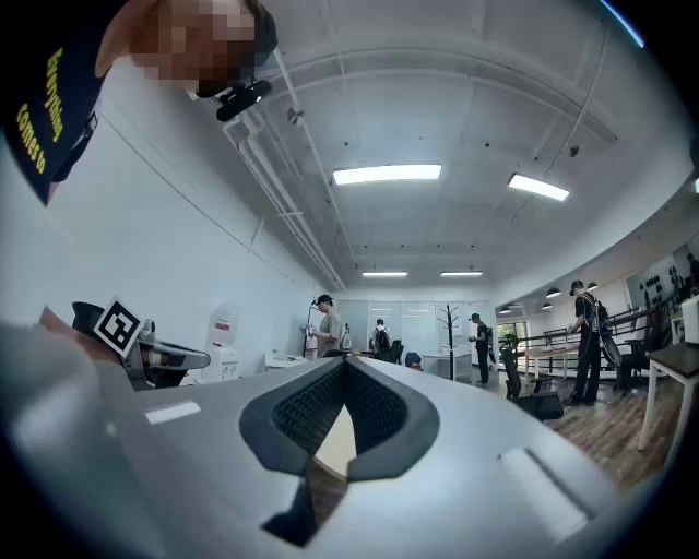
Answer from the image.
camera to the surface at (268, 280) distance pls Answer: Somewhere near 249.7 centimeters.
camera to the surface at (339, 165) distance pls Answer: Somewhere near 239.4 centimeters.
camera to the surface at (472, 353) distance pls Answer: Somewhere near 378.6 centimeters.
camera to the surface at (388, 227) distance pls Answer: Somewhere near 390.1 centimeters.
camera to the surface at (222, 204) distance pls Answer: Somewhere near 160.8 centimeters.
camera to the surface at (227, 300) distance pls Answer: Somewhere near 168.7 centimeters.
